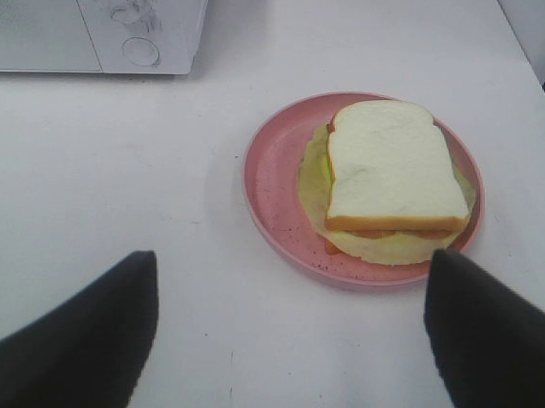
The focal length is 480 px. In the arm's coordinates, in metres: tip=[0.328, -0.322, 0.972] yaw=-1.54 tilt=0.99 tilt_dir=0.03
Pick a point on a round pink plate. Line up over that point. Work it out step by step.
Round pink plate: at (270, 179)
Where the gripper would land: below the picture
Offset right in the picture ≈ -0.012 m
Offset up in the picture ≈ 0.198 m
Picture right, in the arm's axes = (cos(yaw), sin(yaw)) = (cos(-1.54), sin(-1.54)) = (0.031, -1.000)
Picture up, in the arm's axes = (-sin(yaw), cos(yaw)) = (1.000, 0.031)
Move = offset right × picture right + offset up × picture up = -0.012 × (0.031, -1.000) + 0.198 × (1.000, 0.031) = (0.198, 0.018) m
Goal = tip + move = (0.328, -0.322) + (0.198, 0.018) = (0.526, -0.304) m
Length of the move = √(0.198² + 0.018²) = 0.199 m
Lined up before the move (within 0.02 m)? 0.199 ≥ 0.02, so no
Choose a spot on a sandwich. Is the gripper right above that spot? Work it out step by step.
Sandwich: at (394, 165)
Where the gripper would land: below the picture
Offset right in the picture ≈ 0.091 m
Offset up in the picture ≈ 0.179 m
Picture right, in the arm's axes = (cos(yaw), sin(yaw)) = (cos(-1.54), sin(-1.54)) = (0.031, -1.000)
Picture up, in the arm's axes = (-sin(yaw), cos(yaw)) = (1.000, 0.031)
Move = offset right × picture right + offset up × picture up = 0.091 × (0.031, -1.000) + 0.179 × (1.000, 0.031) = (0.182, -0.085) m
Goal = tip + move = (0.328, -0.322) + (0.182, -0.085) = (0.510, -0.407) m
Length of the move = √(0.182² + (-0.085)²) = 0.201 m
Lined up (within 0.02 m)? 0.201 ≥ 0.02, so no
